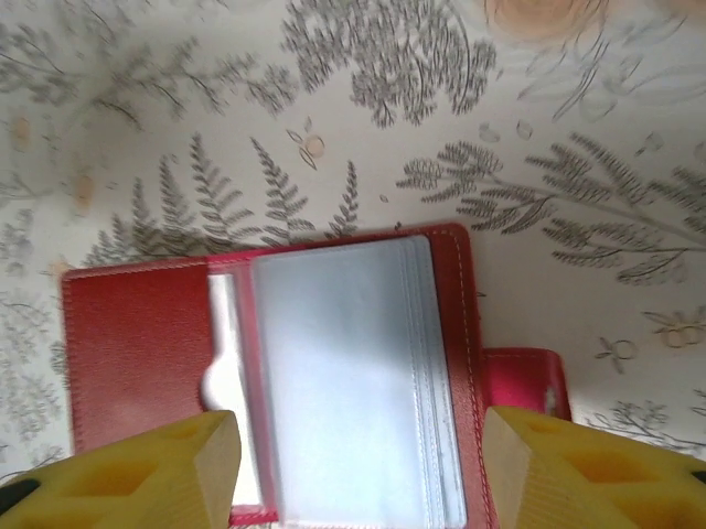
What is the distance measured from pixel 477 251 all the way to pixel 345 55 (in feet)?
0.274

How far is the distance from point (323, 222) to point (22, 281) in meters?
0.180

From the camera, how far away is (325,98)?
15.6 cm

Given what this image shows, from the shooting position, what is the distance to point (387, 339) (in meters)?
0.150

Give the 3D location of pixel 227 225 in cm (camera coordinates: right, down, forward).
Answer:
(-5.2, -1.6, 17.4)

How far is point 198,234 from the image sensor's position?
0.180 m

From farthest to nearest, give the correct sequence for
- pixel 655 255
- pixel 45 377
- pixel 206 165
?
pixel 45 377, pixel 206 165, pixel 655 255

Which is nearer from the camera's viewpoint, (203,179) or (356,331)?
(356,331)

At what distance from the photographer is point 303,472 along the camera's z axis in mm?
164

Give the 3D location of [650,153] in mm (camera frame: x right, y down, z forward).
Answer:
(82, -31, 119)

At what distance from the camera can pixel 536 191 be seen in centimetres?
13.1

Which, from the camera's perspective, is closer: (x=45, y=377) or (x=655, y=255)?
(x=655, y=255)

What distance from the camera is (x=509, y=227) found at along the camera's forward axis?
13.4 centimetres

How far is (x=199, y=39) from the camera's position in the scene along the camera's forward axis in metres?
0.177

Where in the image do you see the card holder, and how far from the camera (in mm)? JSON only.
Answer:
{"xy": [132, 336], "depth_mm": 166}

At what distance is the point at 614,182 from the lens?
0.123 m

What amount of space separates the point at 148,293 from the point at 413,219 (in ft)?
0.344
